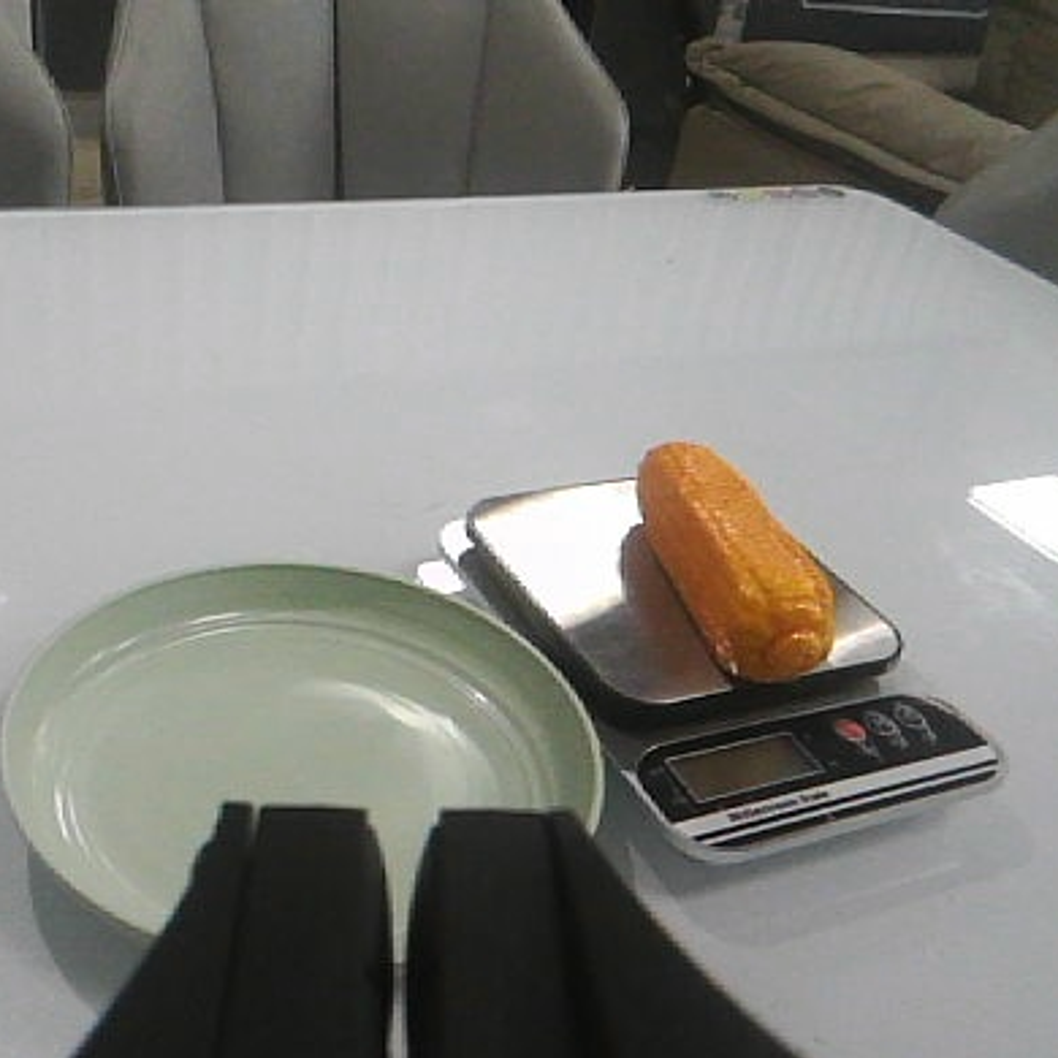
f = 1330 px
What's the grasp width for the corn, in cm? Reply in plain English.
Something like 4.5 cm.
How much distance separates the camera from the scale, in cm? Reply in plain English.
Around 45.9 cm.
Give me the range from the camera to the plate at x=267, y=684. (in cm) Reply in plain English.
Maybe 49.0 cm.
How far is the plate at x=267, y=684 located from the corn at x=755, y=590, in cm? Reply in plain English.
~17.8 cm
